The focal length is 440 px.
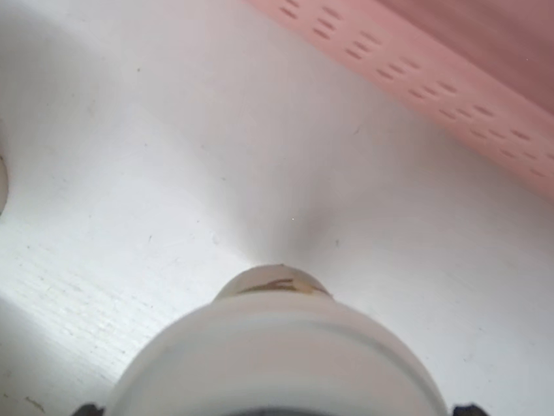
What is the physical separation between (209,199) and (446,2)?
0.440 feet

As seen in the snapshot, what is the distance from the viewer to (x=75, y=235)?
0.631 ft

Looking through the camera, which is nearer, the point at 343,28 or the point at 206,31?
the point at 343,28

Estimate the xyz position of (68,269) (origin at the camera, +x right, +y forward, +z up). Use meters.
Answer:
(-0.092, 0.194, -0.025)

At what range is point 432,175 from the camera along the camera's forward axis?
20.1 centimetres

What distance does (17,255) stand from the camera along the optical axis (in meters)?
0.192

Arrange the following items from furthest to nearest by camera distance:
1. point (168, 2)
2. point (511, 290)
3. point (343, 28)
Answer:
point (511, 290) → point (168, 2) → point (343, 28)

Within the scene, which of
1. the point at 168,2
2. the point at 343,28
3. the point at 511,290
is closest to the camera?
the point at 343,28

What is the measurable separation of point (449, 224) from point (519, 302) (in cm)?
4.8

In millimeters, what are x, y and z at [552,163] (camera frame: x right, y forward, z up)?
(96, 155, 15)

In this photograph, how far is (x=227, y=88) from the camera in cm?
19.0

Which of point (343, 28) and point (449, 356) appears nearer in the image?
point (343, 28)

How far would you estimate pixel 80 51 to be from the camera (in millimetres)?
185

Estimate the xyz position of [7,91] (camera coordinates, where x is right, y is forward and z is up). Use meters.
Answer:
(-0.116, 0.184, 0.047)

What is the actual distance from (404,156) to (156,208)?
0.113 metres

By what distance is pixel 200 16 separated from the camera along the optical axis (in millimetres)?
187

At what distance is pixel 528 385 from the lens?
0.214 metres

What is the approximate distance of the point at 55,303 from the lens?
0.640 ft

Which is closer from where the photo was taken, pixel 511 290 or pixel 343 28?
pixel 343 28

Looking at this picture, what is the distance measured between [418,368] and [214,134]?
134mm

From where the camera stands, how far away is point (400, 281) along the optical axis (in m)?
0.205

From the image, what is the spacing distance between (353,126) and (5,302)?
17.1 cm

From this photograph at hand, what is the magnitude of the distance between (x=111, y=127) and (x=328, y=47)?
99 millimetres
